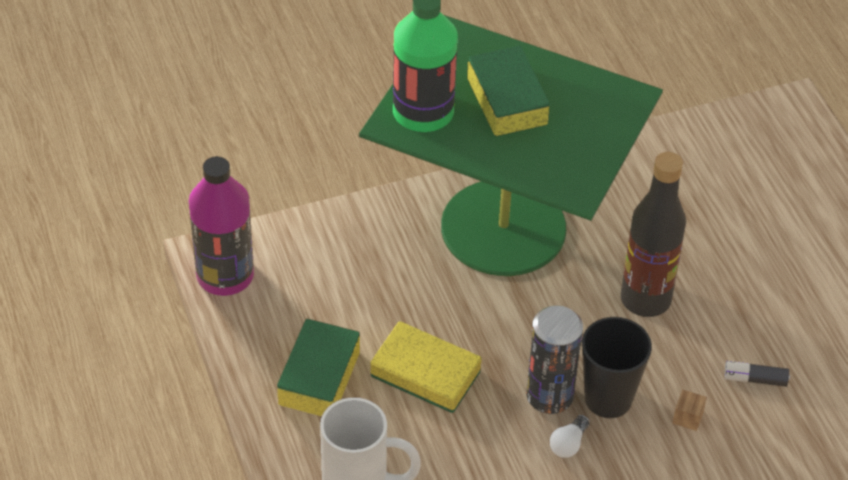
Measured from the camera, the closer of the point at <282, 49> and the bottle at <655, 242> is the bottle at <655, 242>.
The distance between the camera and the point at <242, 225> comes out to 2.26m.
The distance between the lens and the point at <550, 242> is 2.39m.
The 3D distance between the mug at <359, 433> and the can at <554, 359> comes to 0.22m.
